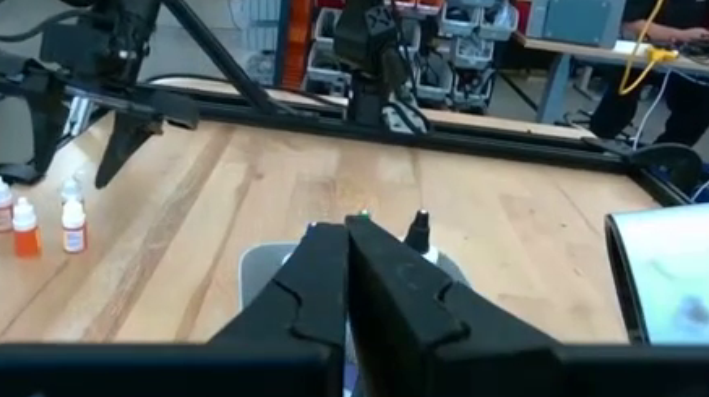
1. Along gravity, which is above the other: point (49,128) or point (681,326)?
Point (681,326) is higher.
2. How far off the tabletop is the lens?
It's 271mm up.
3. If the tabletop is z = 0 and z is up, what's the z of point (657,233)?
It's 131mm up.
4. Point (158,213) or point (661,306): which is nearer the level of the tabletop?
Point (158,213) is lower.
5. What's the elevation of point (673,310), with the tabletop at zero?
Its height is 106mm.
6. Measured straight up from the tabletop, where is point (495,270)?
It's 0mm up.
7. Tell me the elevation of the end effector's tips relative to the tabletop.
The tips are 213mm up.
